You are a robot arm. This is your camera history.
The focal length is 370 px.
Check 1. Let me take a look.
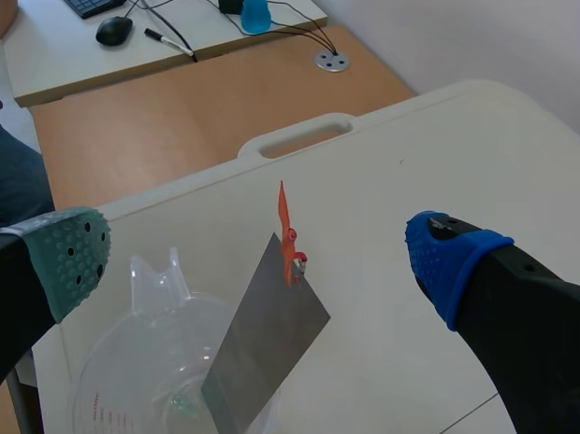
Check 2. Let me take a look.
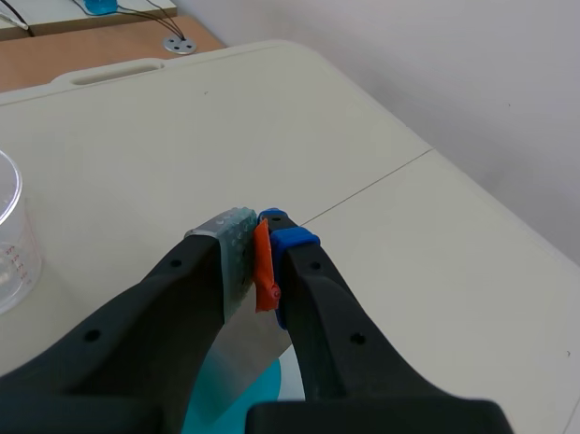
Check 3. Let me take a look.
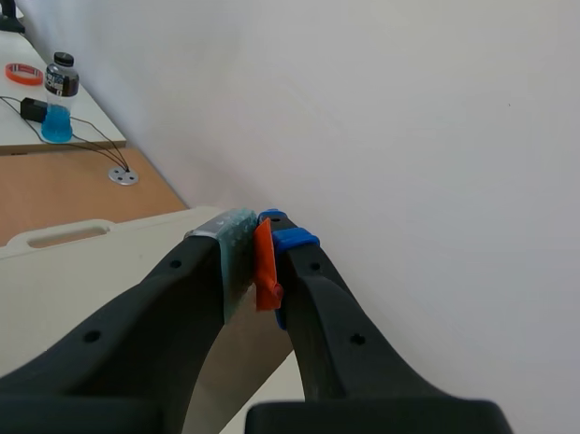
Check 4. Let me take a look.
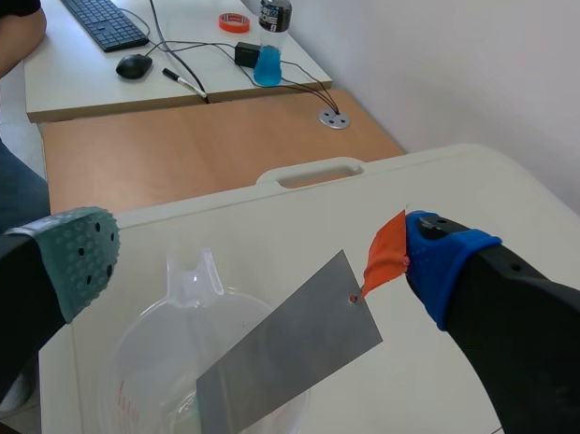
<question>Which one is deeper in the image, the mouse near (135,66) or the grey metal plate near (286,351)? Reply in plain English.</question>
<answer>The mouse is the farther one.</answer>
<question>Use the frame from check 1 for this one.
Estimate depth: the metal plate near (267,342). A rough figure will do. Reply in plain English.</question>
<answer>156 millimeters, roughly.</answer>
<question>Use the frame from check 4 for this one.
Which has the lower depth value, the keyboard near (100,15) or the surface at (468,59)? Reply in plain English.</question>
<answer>The surface at (468,59) is in front.</answer>
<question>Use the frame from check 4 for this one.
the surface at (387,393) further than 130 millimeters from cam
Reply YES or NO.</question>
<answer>YES</answer>
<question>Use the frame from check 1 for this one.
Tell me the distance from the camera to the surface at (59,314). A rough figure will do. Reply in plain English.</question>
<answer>About 91 millimeters.</answer>
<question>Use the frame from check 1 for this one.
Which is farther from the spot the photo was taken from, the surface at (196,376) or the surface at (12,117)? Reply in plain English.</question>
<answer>The surface at (12,117).</answer>
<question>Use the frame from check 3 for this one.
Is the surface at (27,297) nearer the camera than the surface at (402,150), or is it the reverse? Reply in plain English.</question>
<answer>The surface at (27,297) is closer to the camera.</answer>
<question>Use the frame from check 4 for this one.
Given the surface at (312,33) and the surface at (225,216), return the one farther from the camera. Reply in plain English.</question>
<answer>That's the surface at (312,33).</answer>
